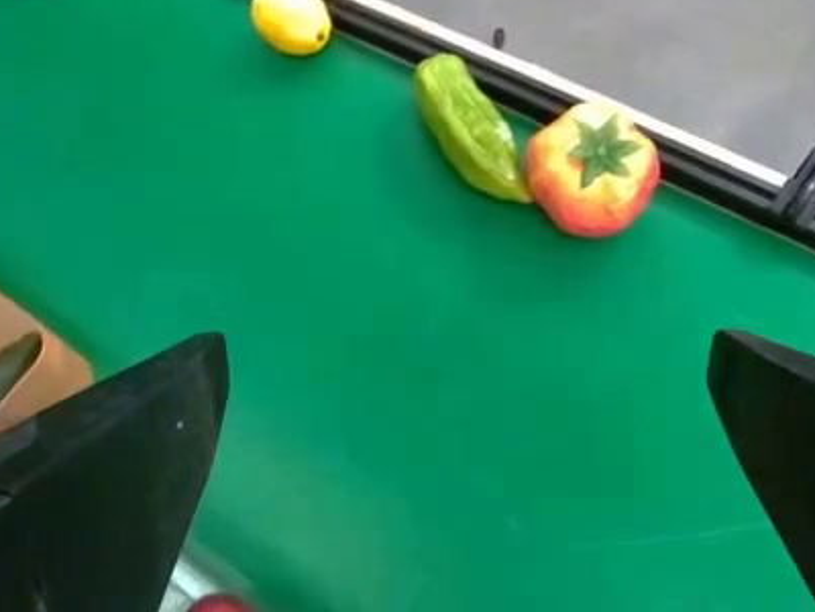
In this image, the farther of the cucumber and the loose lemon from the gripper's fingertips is the loose lemon.
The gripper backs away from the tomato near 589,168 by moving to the left.
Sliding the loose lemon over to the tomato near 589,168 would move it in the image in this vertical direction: down.
